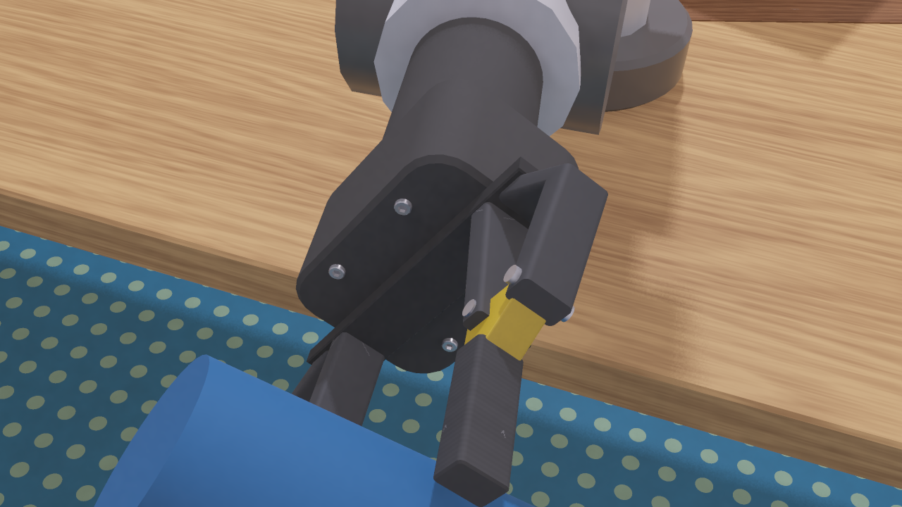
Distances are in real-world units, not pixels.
The segment joining point (404, 334) and point (146, 374) has a length of 1.422m.
The segment joining point (644, 101) and point (518, 475) has a length of 1.015m.
The segment joining point (736, 328) and point (882, 354) has a length of 0.067m.
Relative to the camera, point (518, 475) sits at a depth of 1.501m.
Of the two, point (404, 334) and point (882, 354), the one nearest the camera is point (404, 334).
The photo places point (146, 374) at a depth of 1.616m.
From where the picture was taken, point (644, 101) is about 0.585m away.
